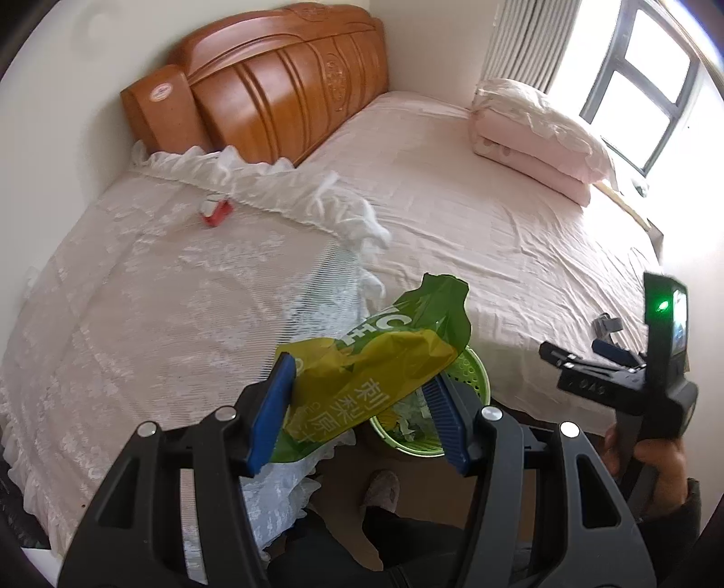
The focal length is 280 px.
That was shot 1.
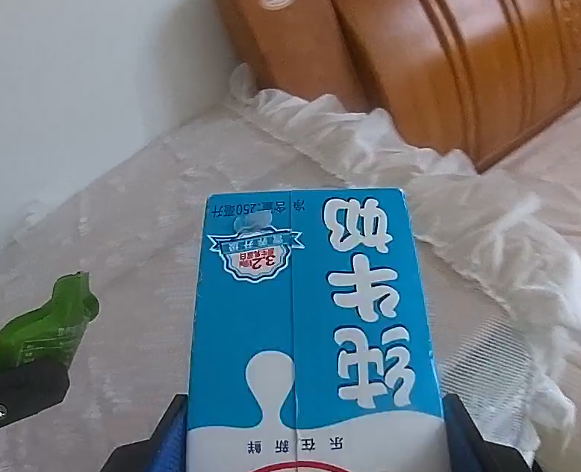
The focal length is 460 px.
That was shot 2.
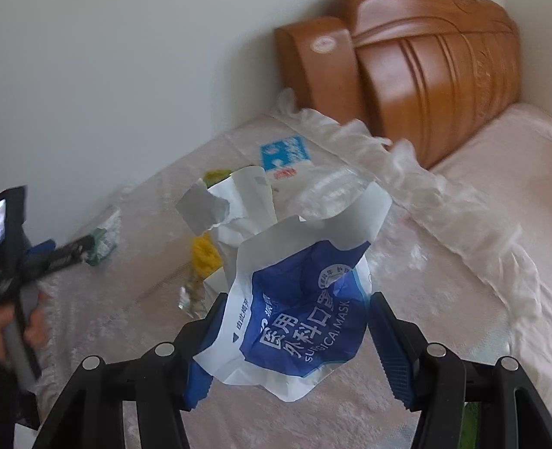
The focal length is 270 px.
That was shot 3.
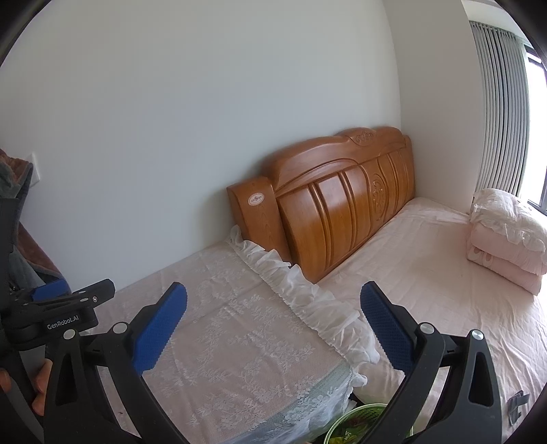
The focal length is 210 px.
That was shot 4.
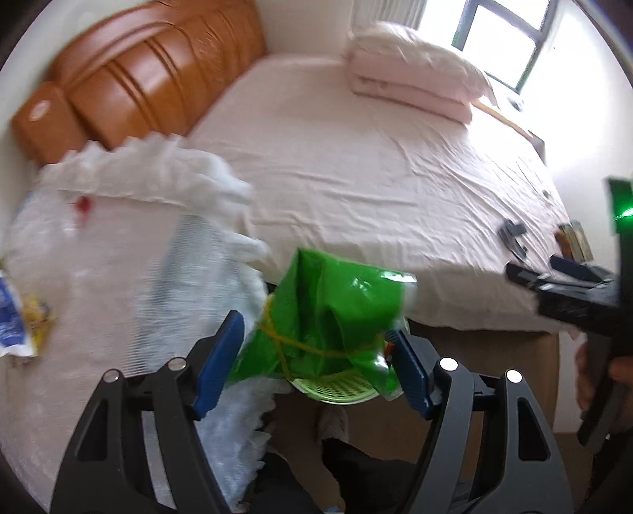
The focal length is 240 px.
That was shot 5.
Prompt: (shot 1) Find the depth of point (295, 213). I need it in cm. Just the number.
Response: 34.2

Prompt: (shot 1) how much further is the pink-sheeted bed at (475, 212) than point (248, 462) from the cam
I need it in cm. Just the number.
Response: 77.7

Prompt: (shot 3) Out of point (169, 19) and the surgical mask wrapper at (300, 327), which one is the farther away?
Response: point (169, 19)

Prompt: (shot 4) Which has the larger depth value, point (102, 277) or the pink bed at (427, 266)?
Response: pink bed at (427, 266)

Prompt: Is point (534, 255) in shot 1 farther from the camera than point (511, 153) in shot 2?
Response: No

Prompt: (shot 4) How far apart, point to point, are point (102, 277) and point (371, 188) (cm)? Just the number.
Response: 124.7

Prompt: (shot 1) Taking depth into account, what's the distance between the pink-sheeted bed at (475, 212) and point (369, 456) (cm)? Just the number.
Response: 94.1

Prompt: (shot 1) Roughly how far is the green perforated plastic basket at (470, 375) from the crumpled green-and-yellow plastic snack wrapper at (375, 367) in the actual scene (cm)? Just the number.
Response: 56.1

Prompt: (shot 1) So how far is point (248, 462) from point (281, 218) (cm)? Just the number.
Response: 32.3

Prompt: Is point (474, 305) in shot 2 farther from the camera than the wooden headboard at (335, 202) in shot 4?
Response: No

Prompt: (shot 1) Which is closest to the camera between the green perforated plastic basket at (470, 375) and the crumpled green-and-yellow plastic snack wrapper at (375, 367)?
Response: crumpled green-and-yellow plastic snack wrapper

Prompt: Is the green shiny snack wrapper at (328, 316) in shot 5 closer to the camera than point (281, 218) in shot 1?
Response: Yes

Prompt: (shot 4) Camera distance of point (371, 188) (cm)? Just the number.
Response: 99.8

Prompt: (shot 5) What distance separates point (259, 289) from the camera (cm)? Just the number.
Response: 41.7

